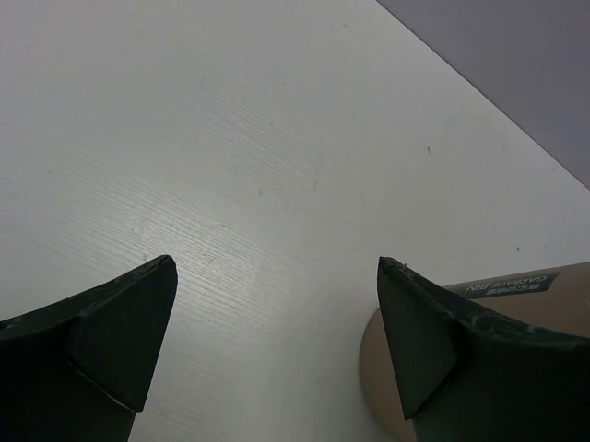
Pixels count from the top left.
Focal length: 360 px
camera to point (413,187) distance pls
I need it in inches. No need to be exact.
Roughly 18 in.
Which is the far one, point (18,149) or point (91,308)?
Point (18,149) lies farther out.
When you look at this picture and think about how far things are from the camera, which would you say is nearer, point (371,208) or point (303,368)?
Looks like point (303,368).
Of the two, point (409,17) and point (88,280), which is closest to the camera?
Point (88,280) is closer.
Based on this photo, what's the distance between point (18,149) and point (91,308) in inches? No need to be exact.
Estimated: 10 in.
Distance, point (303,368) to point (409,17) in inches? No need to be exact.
Roughly 19 in.
